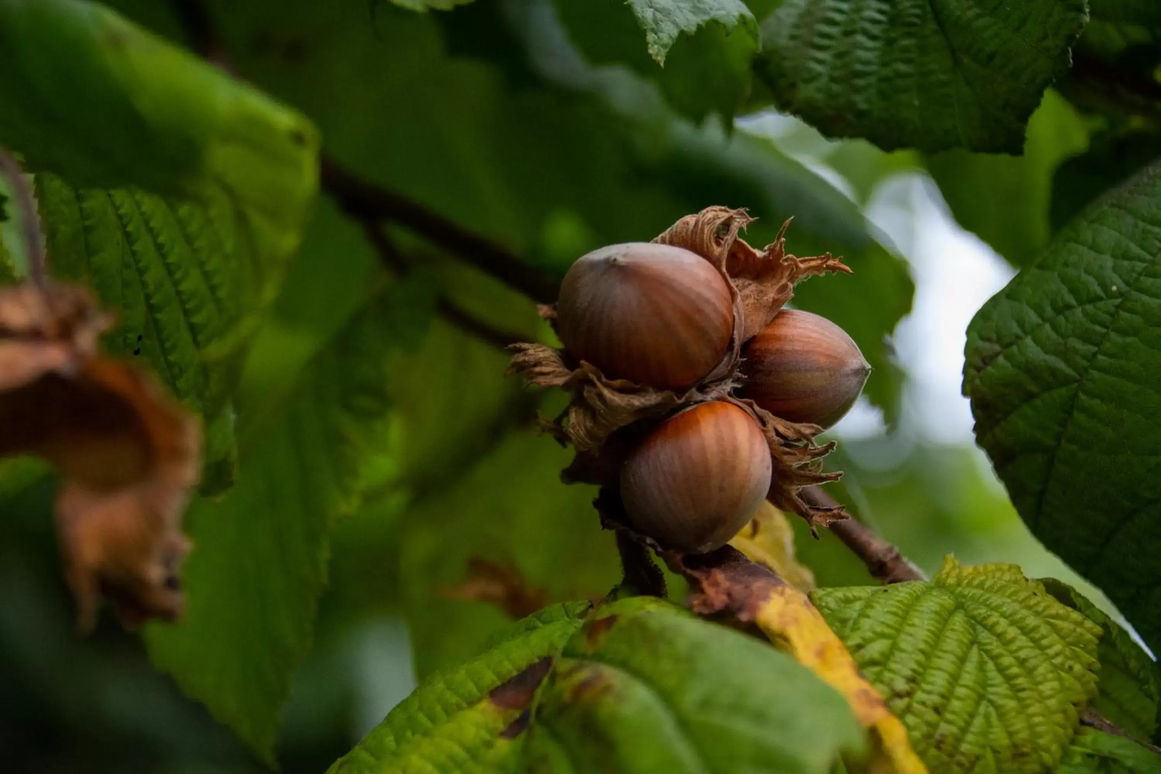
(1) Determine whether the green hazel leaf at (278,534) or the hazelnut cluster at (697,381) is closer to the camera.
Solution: The hazelnut cluster.
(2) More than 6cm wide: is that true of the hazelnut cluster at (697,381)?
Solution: No.
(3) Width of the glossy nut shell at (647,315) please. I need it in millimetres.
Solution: Approx. 18mm.
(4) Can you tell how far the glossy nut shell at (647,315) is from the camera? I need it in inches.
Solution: Approx. 6.7in.
